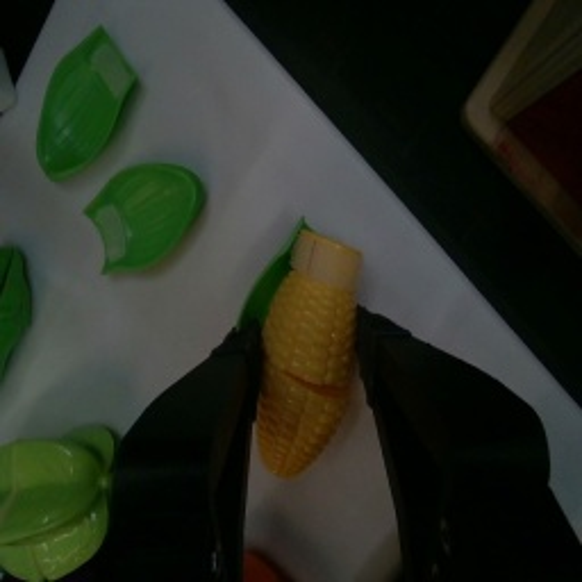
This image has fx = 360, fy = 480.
[INFO] far object the corn at <310, 360> vs point <394, 244>: Point <394, 244>
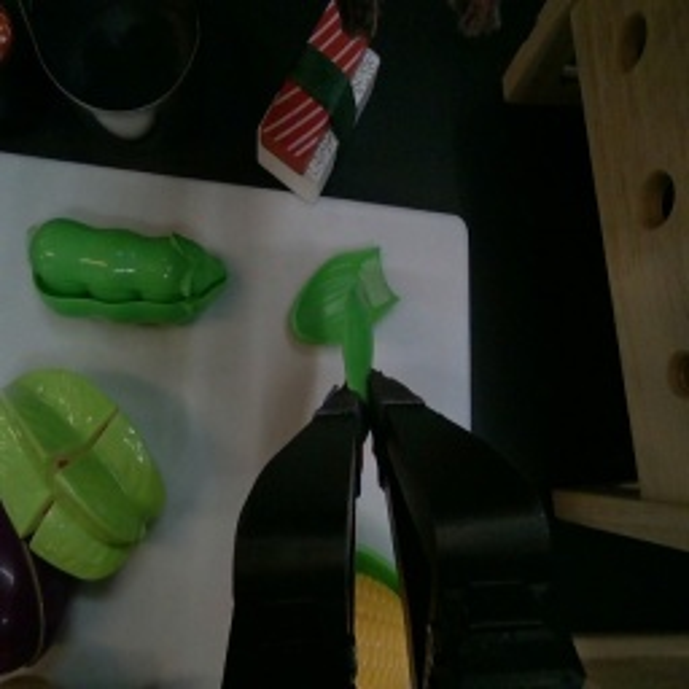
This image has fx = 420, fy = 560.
[INFO] far object the ribbed pale green vegetable at <79, 475> vs the board at <240, 216>: The board
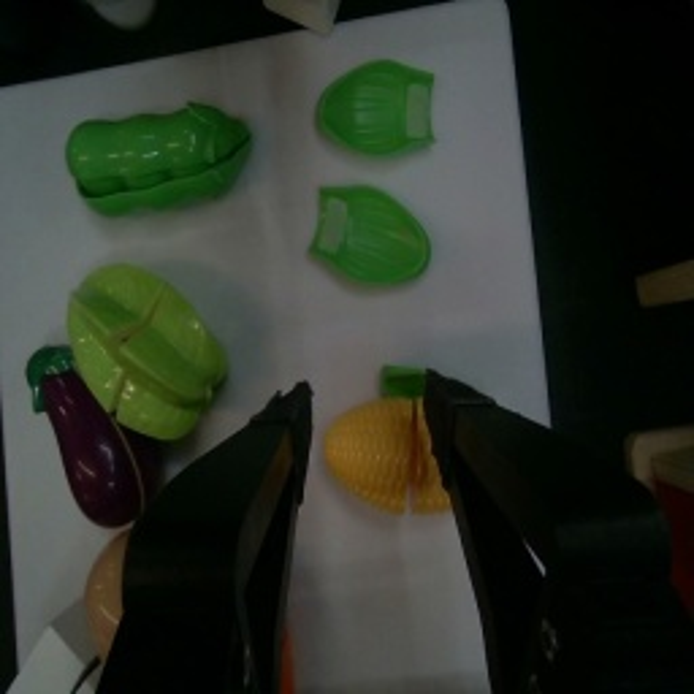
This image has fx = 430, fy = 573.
[INFO] far object the white board at <483, 218> vs the pale green cabbage-like toy at <145, 345>: The white board
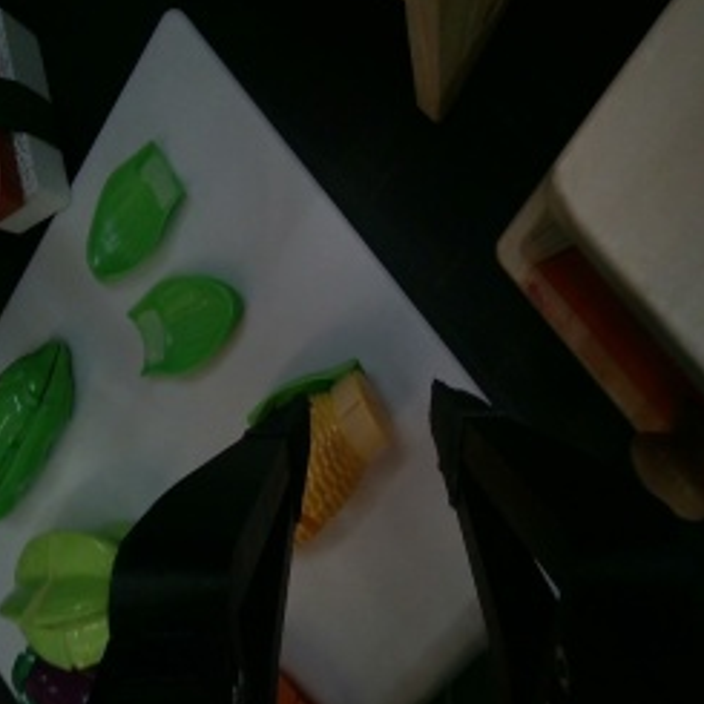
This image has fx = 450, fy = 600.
[INFO] far object point <145, 498> vs point <446, 260>: Point <145, 498>
